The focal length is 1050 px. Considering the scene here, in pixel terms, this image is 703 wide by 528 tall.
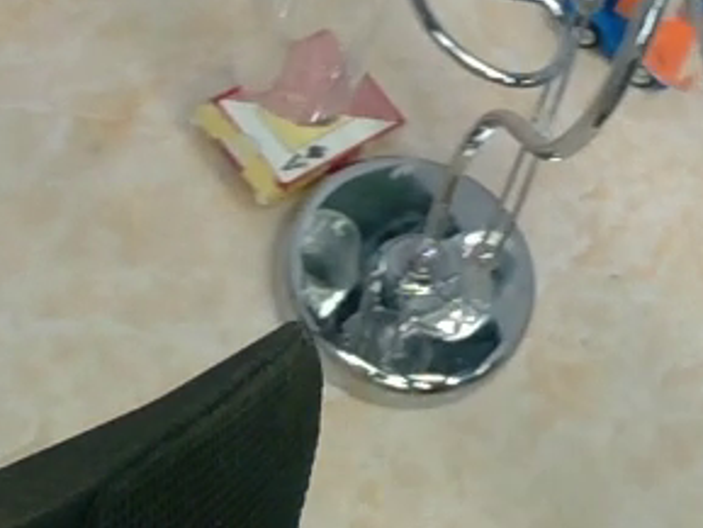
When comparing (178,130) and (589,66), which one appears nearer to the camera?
(178,130)

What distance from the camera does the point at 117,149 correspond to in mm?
603

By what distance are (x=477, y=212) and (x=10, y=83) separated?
0.841ft

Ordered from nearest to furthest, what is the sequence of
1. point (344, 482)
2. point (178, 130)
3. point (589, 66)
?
1. point (344, 482)
2. point (178, 130)
3. point (589, 66)

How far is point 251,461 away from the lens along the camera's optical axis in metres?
0.125

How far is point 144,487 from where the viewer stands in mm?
99

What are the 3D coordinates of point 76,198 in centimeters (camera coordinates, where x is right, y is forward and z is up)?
(-13.5, 58.8, 3.5)

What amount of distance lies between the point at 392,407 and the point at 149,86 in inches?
8.82

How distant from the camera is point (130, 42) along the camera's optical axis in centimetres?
63.2

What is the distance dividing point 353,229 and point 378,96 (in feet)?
0.312

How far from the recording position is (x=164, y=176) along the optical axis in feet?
1.980

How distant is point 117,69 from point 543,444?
31.5 centimetres

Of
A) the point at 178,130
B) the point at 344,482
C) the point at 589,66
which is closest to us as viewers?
the point at 344,482

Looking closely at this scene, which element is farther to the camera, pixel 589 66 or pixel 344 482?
pixel 589 66

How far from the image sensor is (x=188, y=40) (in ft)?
2.101

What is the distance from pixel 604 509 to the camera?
0.584 metres

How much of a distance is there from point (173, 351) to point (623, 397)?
253mm

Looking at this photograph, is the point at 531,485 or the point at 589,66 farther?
the point at 589,66

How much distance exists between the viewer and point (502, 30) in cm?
70.6

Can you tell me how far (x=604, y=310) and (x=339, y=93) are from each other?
0.205 meters

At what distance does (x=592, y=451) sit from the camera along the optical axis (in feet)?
1.957

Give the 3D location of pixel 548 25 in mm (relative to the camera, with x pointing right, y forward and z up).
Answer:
(136, 717, 166)

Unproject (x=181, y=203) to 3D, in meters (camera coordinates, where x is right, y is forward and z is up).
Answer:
(-0.086, 0.599, 0.033)
